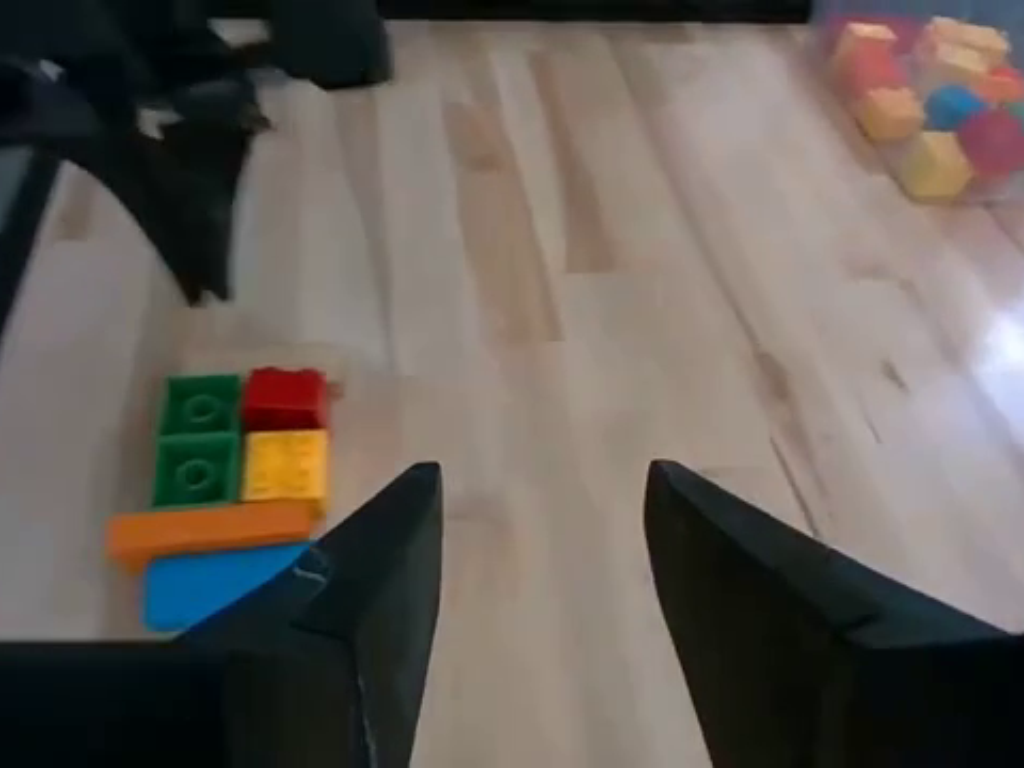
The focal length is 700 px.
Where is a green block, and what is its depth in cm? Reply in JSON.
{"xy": [195, 457], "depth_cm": 28.2}
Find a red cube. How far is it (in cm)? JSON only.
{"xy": [286, 397], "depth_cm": 29.0}
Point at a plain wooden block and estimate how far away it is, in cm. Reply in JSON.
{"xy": [935, 173], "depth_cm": 44.6}
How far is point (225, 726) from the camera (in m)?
0.04
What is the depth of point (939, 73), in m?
0.45
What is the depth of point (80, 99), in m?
0.25
